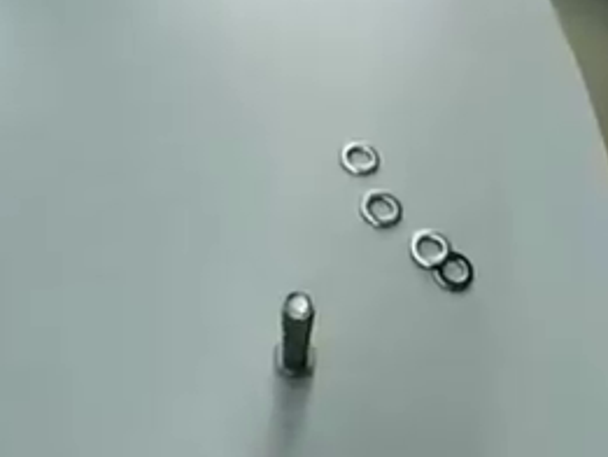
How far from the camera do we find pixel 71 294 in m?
0.21

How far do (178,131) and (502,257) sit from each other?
0.17 meters

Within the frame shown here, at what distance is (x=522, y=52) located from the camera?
1.011ft

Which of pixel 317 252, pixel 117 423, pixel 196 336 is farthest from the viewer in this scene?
pixel 317 252

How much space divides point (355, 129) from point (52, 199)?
16.2 cm

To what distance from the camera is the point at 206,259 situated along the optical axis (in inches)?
8.58

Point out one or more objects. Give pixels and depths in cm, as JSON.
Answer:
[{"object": "worktop", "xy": [50, 255], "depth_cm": 21.8}]

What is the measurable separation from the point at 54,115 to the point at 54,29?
3.99 inches

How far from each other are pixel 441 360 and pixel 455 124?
134mm

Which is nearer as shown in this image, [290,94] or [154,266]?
[154,266]

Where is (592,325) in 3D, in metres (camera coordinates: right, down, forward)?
(0.144, 0.037, 0.211)

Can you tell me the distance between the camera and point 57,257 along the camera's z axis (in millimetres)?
217

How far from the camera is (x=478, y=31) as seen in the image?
315 millimetres

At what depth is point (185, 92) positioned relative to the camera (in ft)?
0.89

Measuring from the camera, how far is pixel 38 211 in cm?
23.1

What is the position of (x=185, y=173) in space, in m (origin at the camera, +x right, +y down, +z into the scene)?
(-0.058, -0.029, 0.242)

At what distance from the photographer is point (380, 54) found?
29.3 cm

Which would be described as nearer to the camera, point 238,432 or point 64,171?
point 238,432
